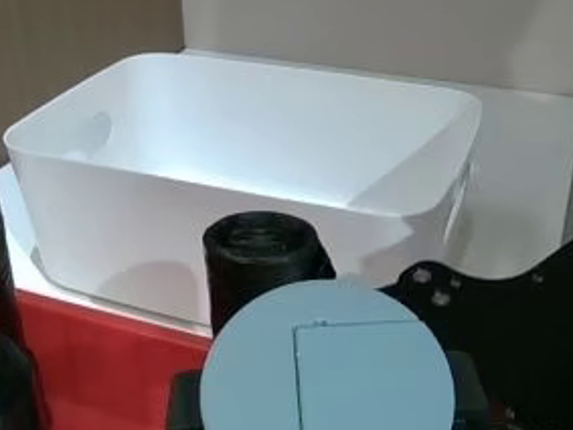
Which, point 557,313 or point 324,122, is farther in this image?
point 324,122

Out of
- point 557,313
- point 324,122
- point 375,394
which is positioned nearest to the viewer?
point 375,394

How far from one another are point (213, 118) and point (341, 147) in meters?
0.11

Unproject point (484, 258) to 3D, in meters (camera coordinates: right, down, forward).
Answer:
(0.151, 0.032, 0.612)

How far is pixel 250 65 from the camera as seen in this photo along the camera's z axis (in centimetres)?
64.0

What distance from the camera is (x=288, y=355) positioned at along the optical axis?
16.5 cm

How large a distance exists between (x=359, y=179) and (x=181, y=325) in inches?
8.06

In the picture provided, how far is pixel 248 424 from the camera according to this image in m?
0.16

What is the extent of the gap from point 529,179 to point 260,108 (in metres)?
0.26

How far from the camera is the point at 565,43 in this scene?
0.85m

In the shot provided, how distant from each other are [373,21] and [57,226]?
514mm

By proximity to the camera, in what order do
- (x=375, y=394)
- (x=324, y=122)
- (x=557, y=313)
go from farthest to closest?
(x=324, y=122) → (x=557, y=313) → (x=375, y=394)

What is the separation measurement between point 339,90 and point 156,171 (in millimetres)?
181

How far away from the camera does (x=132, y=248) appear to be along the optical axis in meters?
0.52

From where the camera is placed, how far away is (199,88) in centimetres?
66.4

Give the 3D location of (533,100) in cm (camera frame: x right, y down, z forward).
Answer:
(27.7, -12.9, 88.4)

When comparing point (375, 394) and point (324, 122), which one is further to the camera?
point (324, 122)

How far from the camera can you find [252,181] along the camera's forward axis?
686mm

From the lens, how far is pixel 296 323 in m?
0.17

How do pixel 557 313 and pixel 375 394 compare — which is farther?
pixel 557 313

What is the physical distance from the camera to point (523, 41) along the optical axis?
34.09 inches

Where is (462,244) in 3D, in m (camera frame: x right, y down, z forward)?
(0.138, 0.022, 0.629)

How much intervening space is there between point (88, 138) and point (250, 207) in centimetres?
21.2
